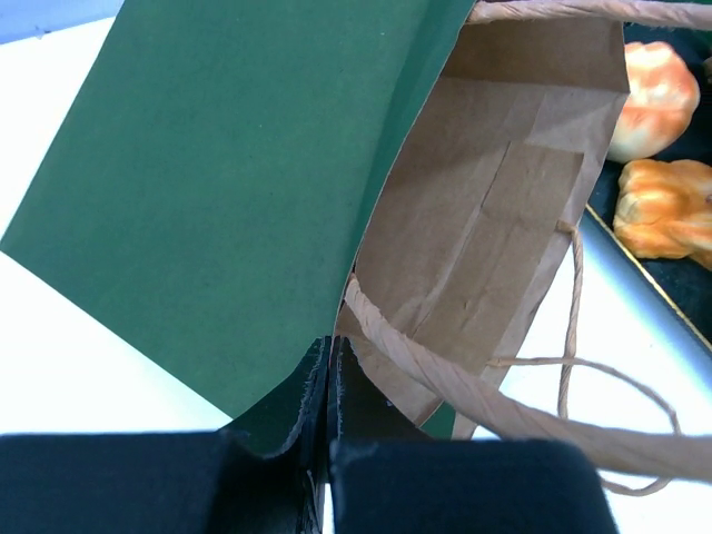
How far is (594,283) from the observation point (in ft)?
0.992

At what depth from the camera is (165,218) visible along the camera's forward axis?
19.2cm

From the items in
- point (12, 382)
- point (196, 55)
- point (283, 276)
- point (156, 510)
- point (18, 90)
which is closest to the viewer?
point (156, 510)

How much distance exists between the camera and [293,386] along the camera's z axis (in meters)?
0.100

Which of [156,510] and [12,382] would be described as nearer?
[156,510]

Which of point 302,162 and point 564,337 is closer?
point 302,162

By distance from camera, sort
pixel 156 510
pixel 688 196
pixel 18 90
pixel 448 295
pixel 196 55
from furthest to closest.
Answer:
pixel 18 90
pixel 688 196
pixel 448 295
pixel 196 55
pixel 156 510

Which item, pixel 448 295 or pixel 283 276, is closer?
pixel 283 276

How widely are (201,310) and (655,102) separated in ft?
1.000

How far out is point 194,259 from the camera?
18.5cm

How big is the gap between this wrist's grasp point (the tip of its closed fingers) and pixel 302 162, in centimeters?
7.4

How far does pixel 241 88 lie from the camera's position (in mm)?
187

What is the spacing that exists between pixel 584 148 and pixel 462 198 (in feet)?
0.219

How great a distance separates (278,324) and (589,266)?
23.8 centimetres

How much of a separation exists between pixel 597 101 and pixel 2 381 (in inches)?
17.75

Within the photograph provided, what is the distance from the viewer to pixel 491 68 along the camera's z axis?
224 mm

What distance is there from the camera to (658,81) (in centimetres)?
27.9

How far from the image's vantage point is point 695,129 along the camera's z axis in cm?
31.6

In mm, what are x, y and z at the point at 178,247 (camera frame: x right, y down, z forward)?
(-80, -10, 188)

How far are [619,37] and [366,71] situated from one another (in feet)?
0.341

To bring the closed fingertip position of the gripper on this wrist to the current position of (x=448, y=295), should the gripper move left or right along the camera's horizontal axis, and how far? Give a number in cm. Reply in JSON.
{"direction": "right", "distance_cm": 5.6}

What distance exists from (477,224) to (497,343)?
0.219 ft

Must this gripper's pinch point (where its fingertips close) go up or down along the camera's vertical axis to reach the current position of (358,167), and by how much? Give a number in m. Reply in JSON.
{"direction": "up", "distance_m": 0.064}

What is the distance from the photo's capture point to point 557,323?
0.299m

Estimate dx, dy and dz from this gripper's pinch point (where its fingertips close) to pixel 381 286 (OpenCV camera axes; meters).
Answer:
(0.018, -0.015, 0.094)

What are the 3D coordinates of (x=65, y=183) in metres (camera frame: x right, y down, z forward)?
(-0.145, -0.043, 0.209)

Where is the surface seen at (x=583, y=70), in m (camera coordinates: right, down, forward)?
(0.103, -0.094, 0.201)
